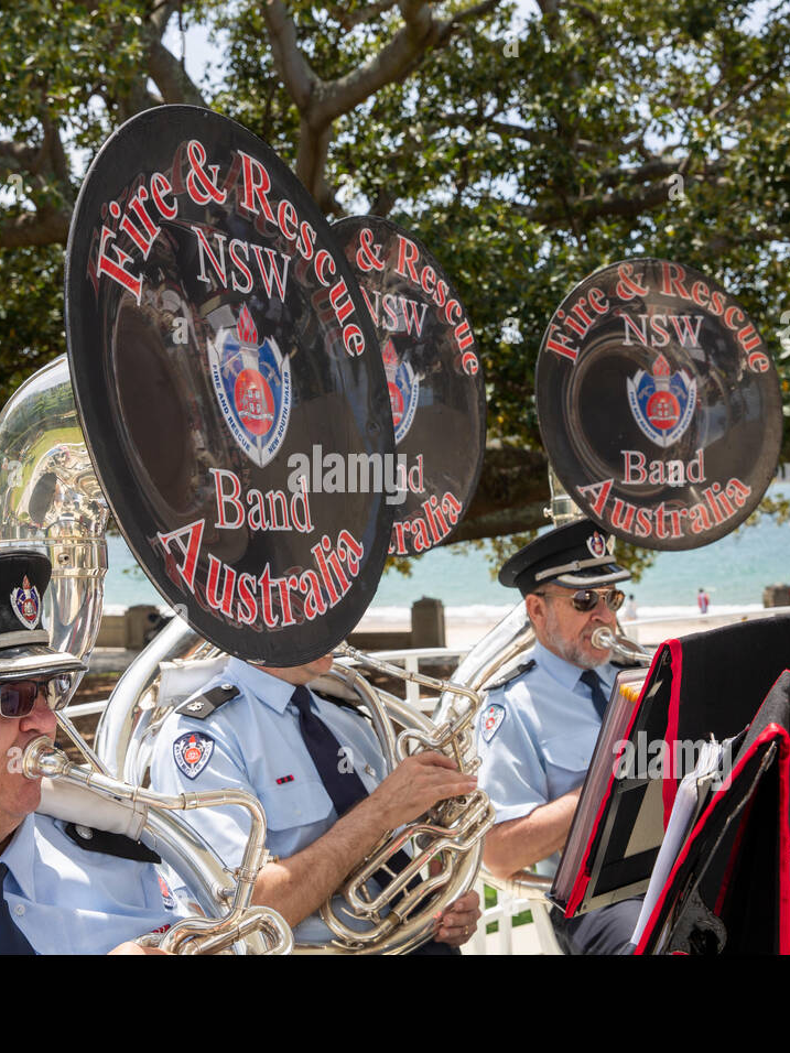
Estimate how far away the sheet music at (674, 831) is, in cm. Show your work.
Endpoints: (722, 758), (630, 942)
Physical size ≈ 27.9 cm
Size in pixels = √((722 - 630)² + (942 - 758)²) = 206 px
Focal length ≈ 1230 px
Distance from the camera = focal length × physical size / size in pixels = 1230 × 27.9 / 206 = 166.6 cm
